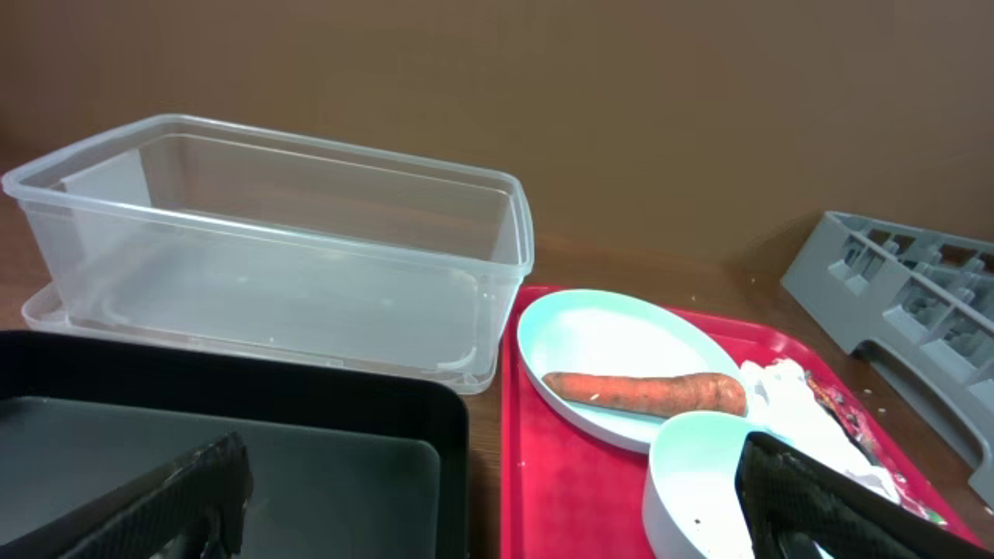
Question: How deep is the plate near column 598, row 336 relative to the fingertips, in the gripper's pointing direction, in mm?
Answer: Approx. 304 mm.

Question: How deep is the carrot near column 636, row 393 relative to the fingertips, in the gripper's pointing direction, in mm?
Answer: Approx. 210 mm.

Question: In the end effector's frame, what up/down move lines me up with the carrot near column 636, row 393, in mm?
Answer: Down 153 mm.

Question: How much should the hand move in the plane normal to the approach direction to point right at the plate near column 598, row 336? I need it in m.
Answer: Right 0.088 m and down 0.165 m.

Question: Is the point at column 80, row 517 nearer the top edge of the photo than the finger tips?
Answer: No.

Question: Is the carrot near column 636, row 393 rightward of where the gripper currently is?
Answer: Yes.

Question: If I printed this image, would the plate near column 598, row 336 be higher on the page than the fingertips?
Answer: Yes.

